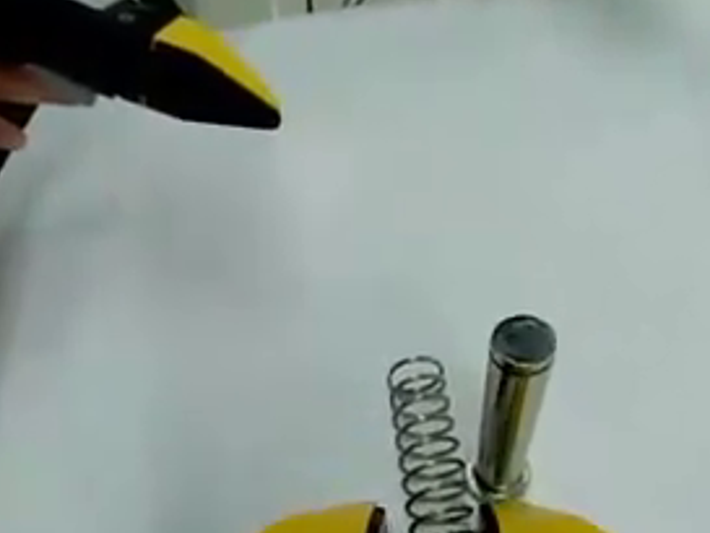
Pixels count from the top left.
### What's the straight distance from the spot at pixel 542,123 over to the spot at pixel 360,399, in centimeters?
17.4cm

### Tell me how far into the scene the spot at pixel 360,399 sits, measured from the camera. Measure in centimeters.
15.2cm

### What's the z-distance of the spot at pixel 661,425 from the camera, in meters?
0.131m

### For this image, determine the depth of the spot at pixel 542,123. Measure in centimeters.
25.4cm

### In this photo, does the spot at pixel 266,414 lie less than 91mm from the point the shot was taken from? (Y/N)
N

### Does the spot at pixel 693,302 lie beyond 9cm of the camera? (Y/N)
Y

